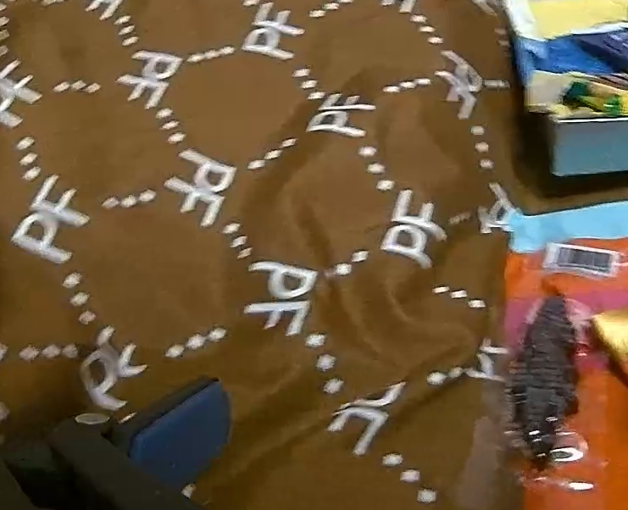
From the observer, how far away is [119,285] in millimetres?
247

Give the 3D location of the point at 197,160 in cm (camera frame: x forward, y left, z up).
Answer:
(29.1, 5.5, 4.3)

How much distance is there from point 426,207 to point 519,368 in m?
0.08

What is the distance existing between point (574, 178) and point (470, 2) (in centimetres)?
12.5

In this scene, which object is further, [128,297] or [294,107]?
[294,107]

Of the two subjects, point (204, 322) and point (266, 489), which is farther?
point (204, 322)

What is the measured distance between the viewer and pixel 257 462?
191mm

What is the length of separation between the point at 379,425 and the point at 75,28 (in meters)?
0.26

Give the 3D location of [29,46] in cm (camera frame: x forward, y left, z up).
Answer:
(28.9, 15.0, 10.2)

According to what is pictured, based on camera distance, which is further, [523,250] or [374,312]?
[523,250]

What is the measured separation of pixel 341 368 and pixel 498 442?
6.1 centimetres

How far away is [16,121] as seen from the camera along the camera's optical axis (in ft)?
0.87

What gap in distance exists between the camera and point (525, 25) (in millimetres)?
440

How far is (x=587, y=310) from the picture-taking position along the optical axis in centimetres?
25.3

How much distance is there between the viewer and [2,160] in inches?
9.98

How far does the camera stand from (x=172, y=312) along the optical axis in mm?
246

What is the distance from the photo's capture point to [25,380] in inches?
6.88

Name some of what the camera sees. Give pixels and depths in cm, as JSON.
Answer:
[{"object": "barcode", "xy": [581, 259], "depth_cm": 27.2}, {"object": "brown patterned cloth bag", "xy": [130, 153], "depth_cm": 28.4}]
